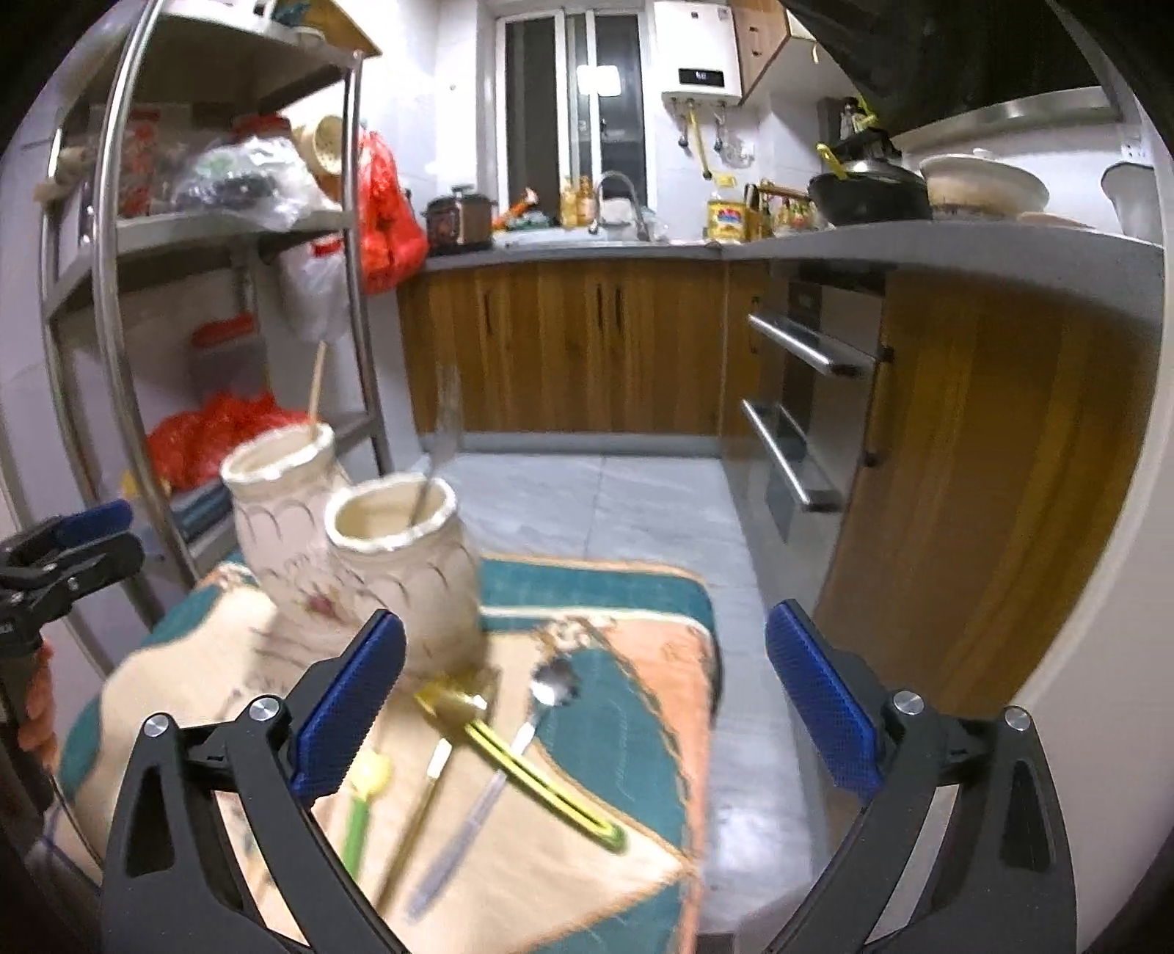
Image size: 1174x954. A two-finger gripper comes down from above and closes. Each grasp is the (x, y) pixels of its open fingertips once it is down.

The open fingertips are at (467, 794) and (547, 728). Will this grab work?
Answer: Yes

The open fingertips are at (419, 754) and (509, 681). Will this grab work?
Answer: Yes

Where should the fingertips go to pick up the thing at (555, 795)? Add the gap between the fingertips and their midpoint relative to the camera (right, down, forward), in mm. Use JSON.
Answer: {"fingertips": [[482, 779], [533, 742]], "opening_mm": 34, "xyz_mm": [-40, 139, 195]}

